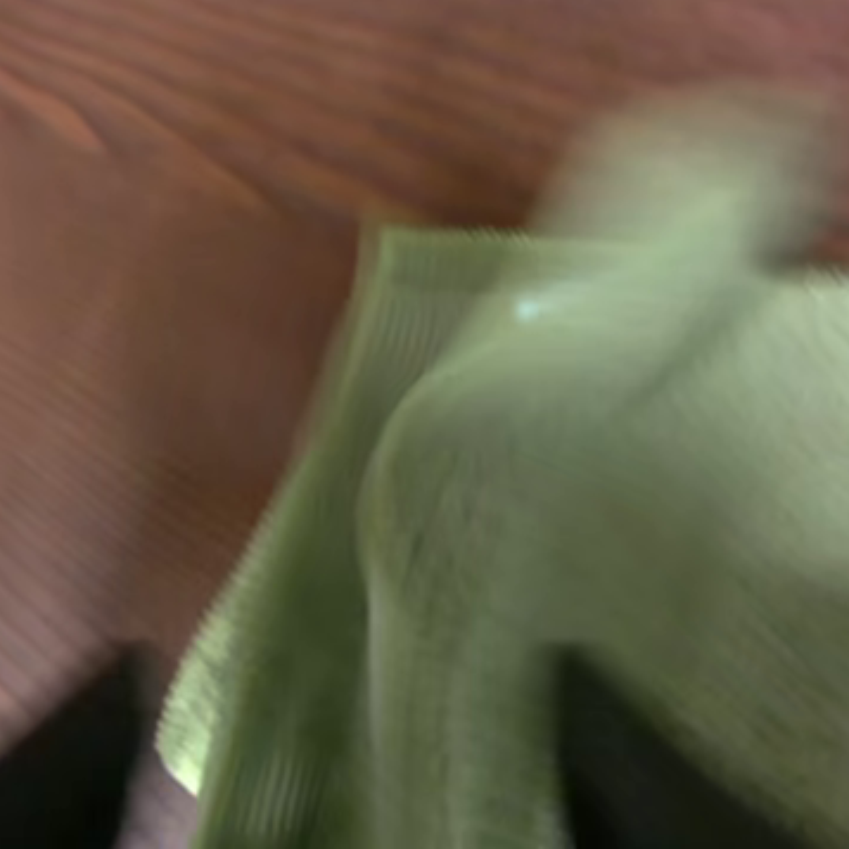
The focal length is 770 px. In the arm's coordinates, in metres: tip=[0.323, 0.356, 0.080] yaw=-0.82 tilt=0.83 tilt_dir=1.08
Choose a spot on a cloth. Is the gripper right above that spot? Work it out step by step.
Cloth: pixel (693, 461)
Going straight down, the gripper lands at: (467, 700)
Offset right in the image ≈ 0.052 m
Offset up in the image ≈ 0.050 m
Image right, in the arm's axes = (cos(yaw), sin(yaw)) = (cos(-0.82), sin(-0.82)) = (0.682, -0.731)
Image up, in the arm's axes = (-sin(yaw), cos(yaw)) = (0.731, 0.682)
Move = offset right × image right + offset up × image up = 0.052 × (0.682, -0.731) + 0.050 × (0.731, 0.682) = (0.072, -0.004) m
Target = tip + move = (0.323, 0.356) + (0.072, -0.004) = (0.395, 0.352) m
Length of the move = √(0.072² + (-0.004)²) = 0.072 m
Lined up (within 0.02 m)? 0.072 ≥ 0.02, so no
